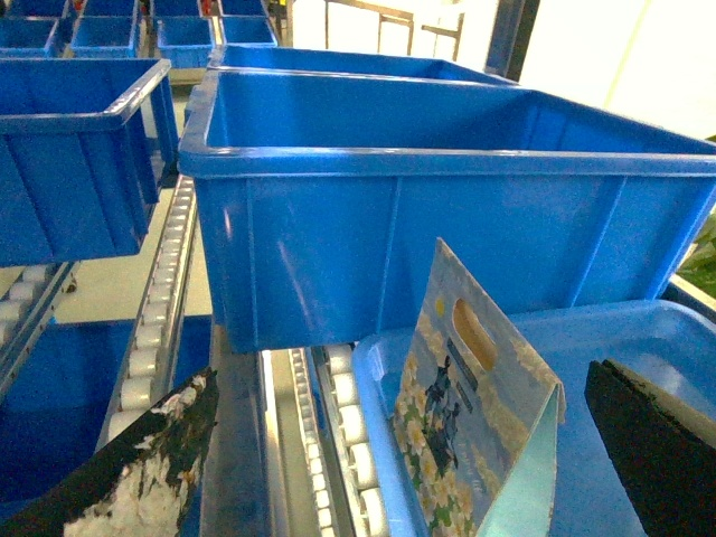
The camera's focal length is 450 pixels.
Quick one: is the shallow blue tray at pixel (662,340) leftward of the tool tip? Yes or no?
No
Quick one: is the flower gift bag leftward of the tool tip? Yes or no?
No
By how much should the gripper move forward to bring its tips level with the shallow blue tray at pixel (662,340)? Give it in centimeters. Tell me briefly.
27.2 centimetres or so.
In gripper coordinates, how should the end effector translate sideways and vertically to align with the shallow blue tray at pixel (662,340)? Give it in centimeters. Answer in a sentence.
Go 28.1 centimetres right and 20.6 centimetres down.
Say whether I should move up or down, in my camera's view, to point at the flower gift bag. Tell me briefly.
Down, toward the flower gift bag.
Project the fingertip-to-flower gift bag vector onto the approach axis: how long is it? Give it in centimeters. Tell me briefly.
About 8.8 centimetres along the axis.
